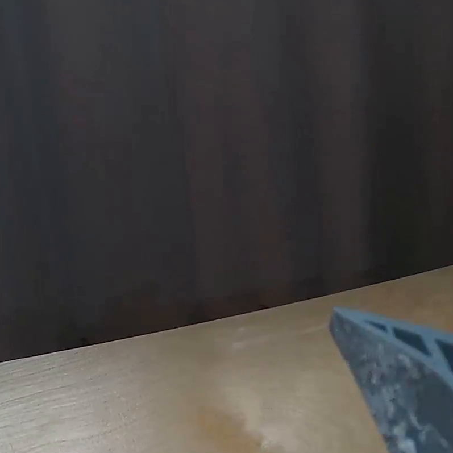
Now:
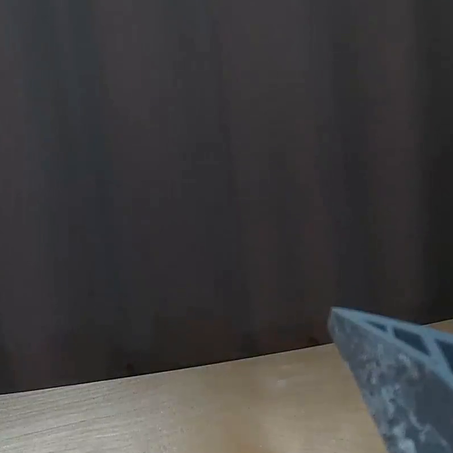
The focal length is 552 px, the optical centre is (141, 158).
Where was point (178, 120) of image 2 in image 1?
[127, 91]
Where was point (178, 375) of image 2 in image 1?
[134, 342]
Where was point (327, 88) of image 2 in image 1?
[274, 57]
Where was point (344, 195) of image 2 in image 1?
[291, 163]
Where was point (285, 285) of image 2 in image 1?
[235, 253]
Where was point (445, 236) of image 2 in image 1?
[389, 201]
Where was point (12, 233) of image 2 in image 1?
out of view
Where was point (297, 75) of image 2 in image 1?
[245, 44]
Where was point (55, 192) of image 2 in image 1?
[3, 166]
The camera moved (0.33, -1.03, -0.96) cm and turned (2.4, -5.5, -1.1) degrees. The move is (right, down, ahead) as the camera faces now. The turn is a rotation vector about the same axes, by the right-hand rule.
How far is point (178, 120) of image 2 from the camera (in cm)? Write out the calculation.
Same point in image 1: (127, 91)
Lens distortion: small
Without the rotation = (127, 91) rotated by (-2.4, 5.5, 1.1) degrees = (181, 115)
Parallax in y = 115 − 120 = -5 px, too small to triangulate
Depth ≈ 101.3 cm
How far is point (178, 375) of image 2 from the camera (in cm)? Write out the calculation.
Same point in image 1: (134, 342)
Lens distortion: small
Without the rotation = (134, 342) rotated by (-2.4, 5.5, 1.1) degrees = (184, 369)
Parallax in x = 184 − 178 = 6 px, too small to triangulate
Depth ≈ 48.0 cm
